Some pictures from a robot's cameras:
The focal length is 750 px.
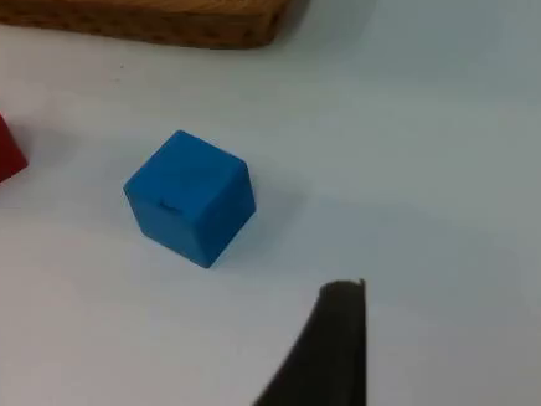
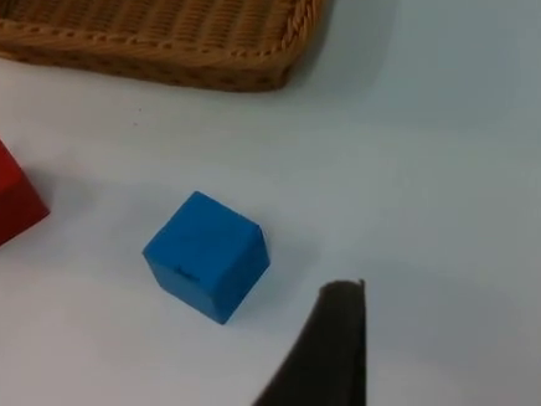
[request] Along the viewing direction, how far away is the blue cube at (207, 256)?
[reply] Approximately 432 mm.
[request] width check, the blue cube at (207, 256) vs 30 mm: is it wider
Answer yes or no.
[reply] Yes
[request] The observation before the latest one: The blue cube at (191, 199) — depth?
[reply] 415 mm or so.
